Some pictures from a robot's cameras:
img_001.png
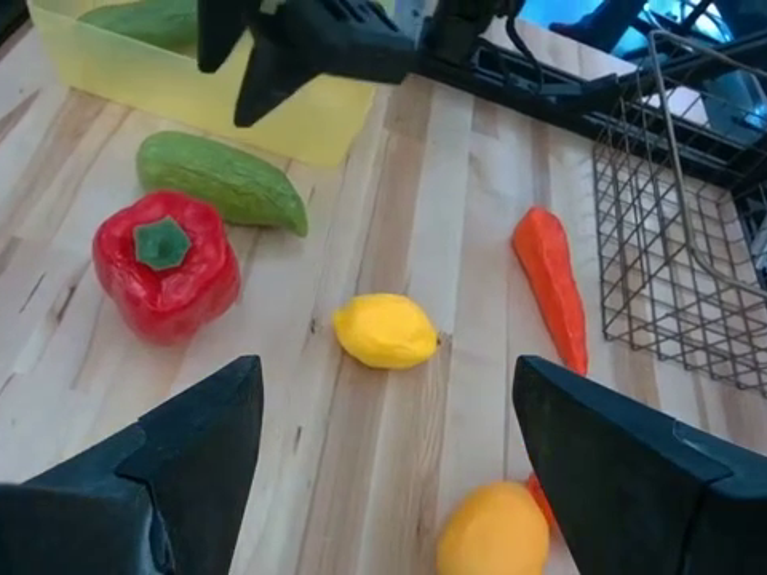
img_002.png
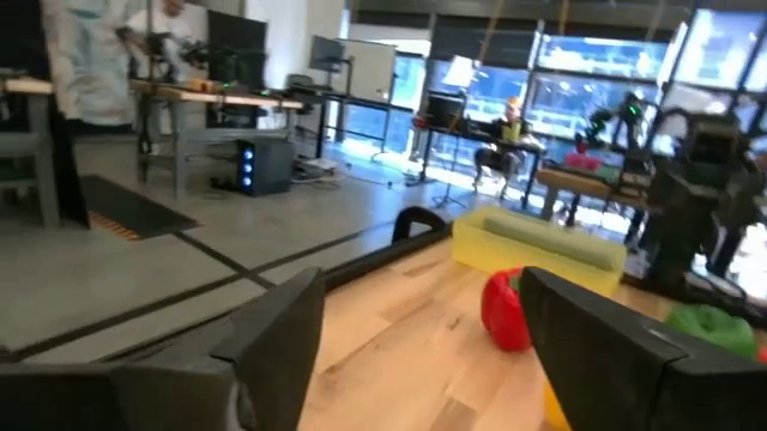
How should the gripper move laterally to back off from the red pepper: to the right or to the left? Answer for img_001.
right

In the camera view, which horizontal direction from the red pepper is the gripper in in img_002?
left

